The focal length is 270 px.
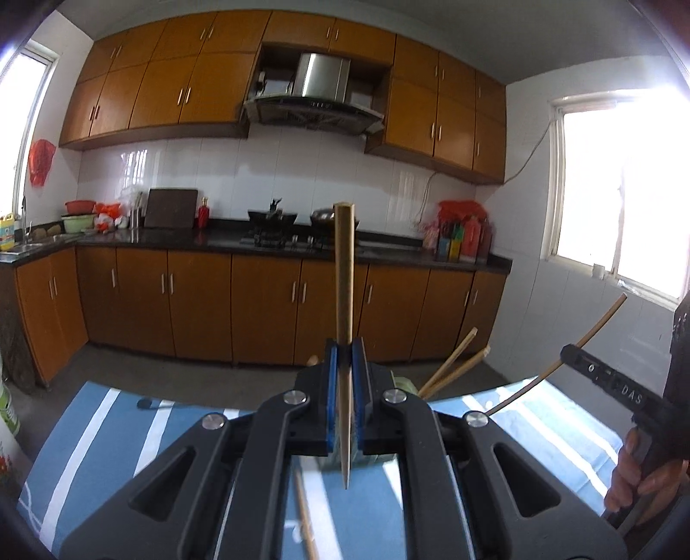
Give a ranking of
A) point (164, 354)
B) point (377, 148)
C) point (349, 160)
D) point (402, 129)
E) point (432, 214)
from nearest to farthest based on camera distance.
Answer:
point (164, 354)
point (402, 129)
point (377, 148)
point (349, 160)
point (432, 214)

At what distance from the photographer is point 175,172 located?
160.4cm

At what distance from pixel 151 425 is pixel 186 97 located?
70.14 inches

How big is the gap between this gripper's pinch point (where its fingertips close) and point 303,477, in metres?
0.337

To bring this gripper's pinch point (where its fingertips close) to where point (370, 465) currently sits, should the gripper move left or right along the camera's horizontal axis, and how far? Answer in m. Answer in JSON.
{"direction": "right", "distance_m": 0.043}

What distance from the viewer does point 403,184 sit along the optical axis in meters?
2.058

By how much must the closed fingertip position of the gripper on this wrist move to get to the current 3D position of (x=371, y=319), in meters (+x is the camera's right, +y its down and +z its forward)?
(0.171, 0.208, 1.519)

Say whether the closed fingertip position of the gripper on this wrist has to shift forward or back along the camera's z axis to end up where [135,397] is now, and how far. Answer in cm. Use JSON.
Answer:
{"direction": "forward", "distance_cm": 24.0}

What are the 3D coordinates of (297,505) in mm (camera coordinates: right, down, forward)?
(-66, 316, 270)

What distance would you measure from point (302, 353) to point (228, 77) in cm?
186.0

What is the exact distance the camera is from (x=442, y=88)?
4.982ft

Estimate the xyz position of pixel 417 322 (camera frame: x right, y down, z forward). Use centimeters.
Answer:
(49.9, 28.4, 174.3)

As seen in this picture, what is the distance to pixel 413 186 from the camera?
81.95 inches

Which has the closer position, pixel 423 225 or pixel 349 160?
pixel 349 160

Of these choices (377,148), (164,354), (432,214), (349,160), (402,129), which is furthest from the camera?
(432,214)

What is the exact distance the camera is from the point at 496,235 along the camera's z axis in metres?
1.982

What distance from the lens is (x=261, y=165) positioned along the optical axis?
1.762 meters

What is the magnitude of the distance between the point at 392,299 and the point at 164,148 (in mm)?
2063

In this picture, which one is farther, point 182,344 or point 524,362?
point 524,362

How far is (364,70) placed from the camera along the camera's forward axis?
5.025 feet

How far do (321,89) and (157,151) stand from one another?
134.1cm

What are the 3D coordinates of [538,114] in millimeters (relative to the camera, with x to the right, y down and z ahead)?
(1547, -1325, 1354)

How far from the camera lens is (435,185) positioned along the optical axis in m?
2.122

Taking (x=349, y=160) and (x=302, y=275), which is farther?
(x=349, y=160)

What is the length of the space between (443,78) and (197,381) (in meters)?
2.717

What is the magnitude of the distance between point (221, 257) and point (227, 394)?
0.765 m

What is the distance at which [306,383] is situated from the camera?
0.281 ft
